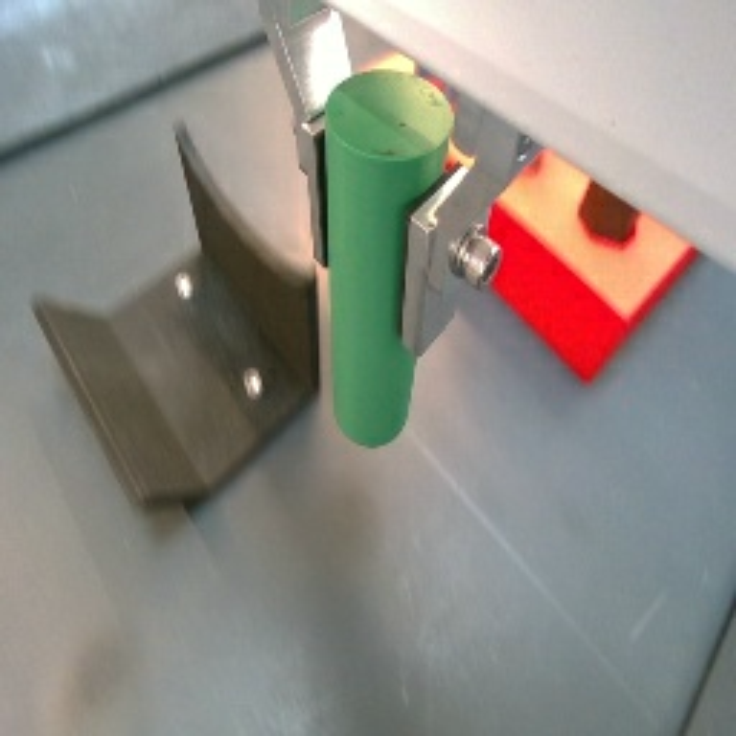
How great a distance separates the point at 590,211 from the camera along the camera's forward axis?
0.263 meters

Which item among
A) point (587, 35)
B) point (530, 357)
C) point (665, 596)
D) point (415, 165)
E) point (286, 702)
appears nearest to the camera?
point (587, 35)

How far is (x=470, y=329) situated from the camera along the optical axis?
29.6 centimetres

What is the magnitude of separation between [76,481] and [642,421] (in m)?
0.325

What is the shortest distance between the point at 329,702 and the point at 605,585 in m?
0.143

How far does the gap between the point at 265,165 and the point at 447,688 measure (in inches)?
12.05

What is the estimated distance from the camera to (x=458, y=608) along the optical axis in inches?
8.52

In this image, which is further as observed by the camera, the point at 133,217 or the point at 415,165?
the point at 133,217

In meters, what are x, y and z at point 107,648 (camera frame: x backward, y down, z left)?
(-0.202, 0.096, 0.114)

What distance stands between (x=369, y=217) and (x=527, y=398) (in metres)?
0.187

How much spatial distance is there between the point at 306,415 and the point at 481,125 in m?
0.182

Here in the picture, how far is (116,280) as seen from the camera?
301mm

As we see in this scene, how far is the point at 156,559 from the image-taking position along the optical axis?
0.723 feet

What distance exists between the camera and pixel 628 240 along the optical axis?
0.265 metres

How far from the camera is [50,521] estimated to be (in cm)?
22.6

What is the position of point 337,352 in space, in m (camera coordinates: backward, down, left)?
(-0.164, -0.004, 0.008)

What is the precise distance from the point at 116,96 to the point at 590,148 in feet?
1.413

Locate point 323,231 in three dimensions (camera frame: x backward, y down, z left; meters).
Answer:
(-0.146, -0.033, 0.012)

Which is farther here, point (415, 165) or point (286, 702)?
point (286, 702)

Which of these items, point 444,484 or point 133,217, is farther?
point 133,217

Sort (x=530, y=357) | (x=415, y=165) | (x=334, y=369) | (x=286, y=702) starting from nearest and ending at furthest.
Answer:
(x=415, y=165)
(x=334, y=369)
(x=286, y=702)
(x=530, y=357)

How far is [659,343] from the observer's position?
297 mm

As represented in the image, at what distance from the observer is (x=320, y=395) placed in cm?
26.7
